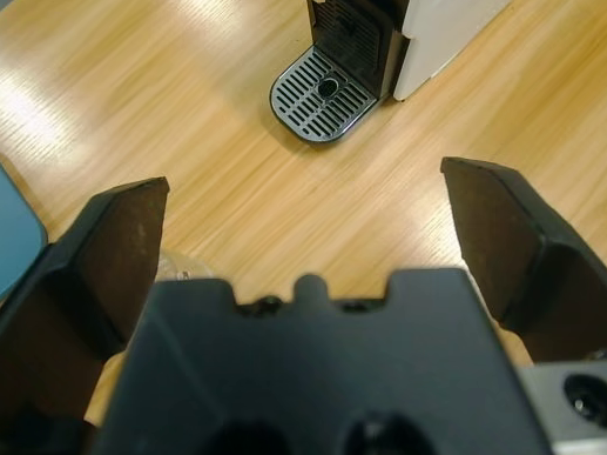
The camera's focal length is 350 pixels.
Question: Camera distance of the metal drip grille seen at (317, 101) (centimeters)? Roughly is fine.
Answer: 32 cm

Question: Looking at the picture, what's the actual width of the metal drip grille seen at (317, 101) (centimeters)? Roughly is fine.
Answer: 8 cm

